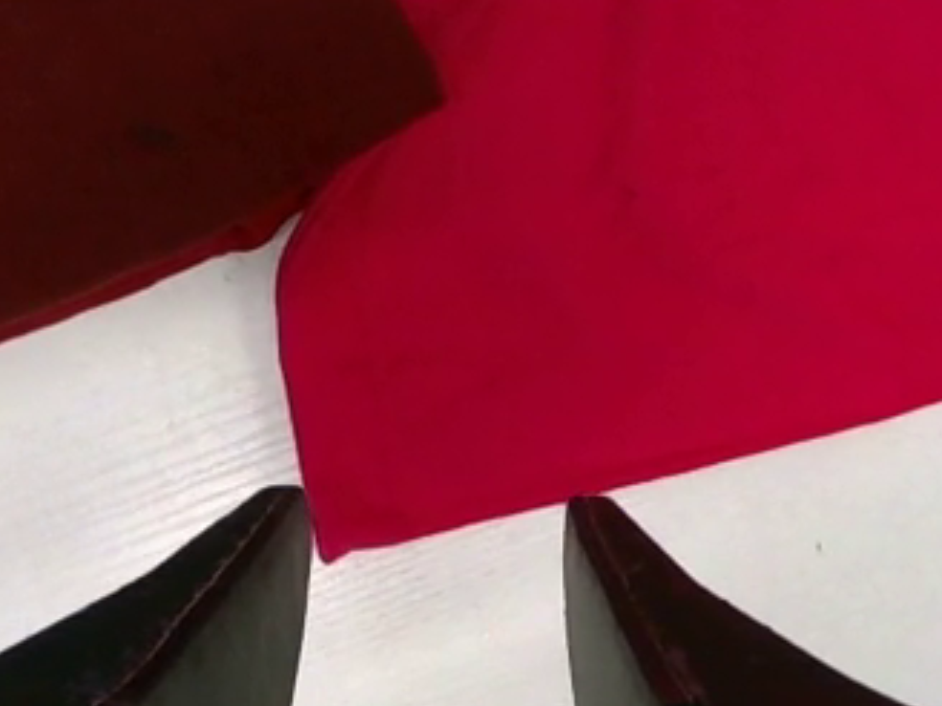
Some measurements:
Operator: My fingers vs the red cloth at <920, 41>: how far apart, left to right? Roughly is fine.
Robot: I'd say 12 cm right.
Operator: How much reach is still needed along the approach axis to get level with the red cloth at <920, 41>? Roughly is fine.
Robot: Close to 16 cm.
